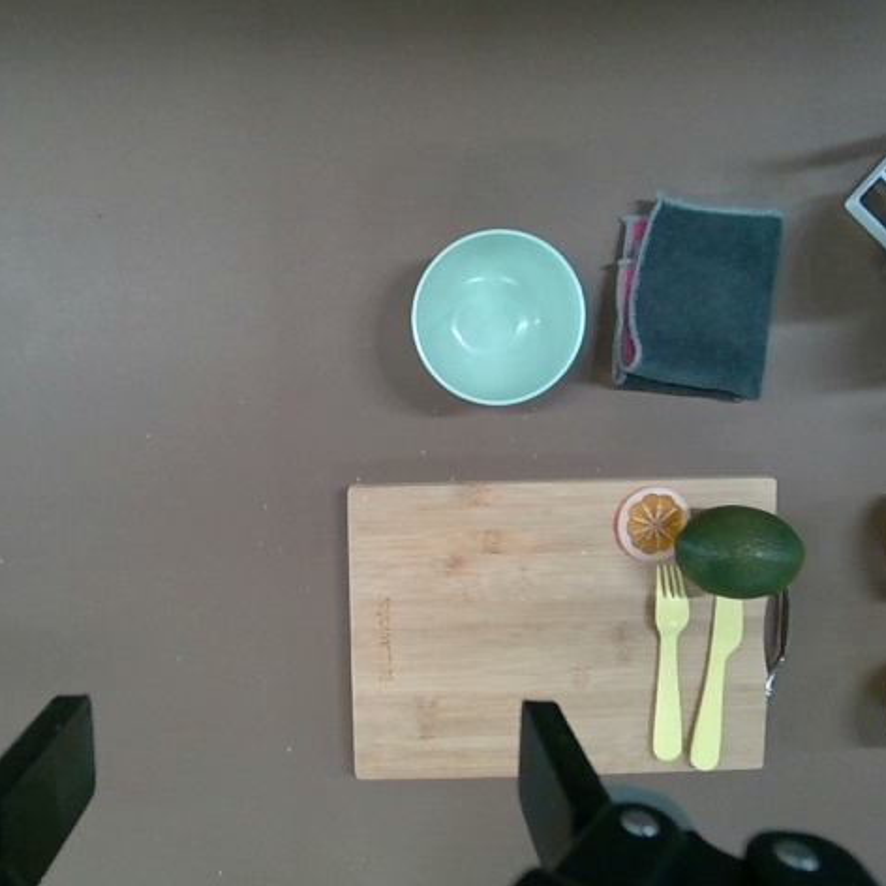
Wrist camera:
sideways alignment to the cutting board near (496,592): right by 5 in
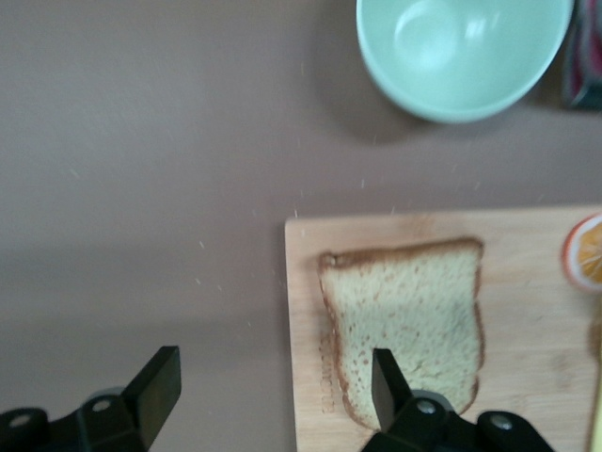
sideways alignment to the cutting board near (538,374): right by 8 in
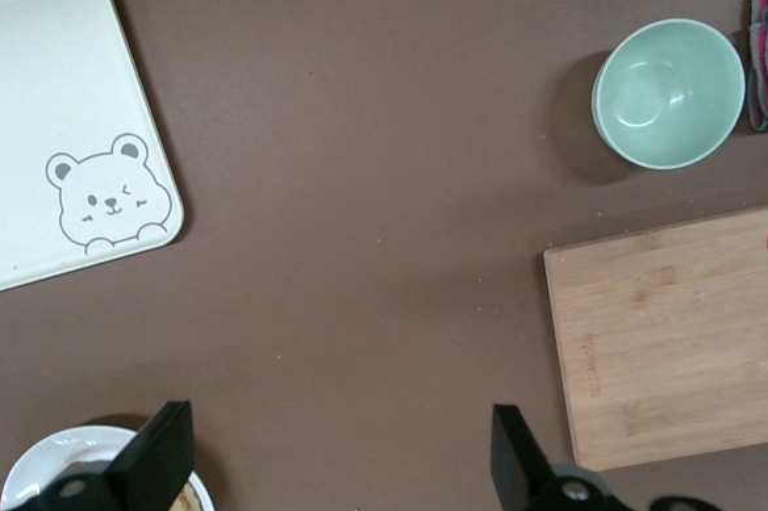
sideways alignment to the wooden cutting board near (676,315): right by 12 in
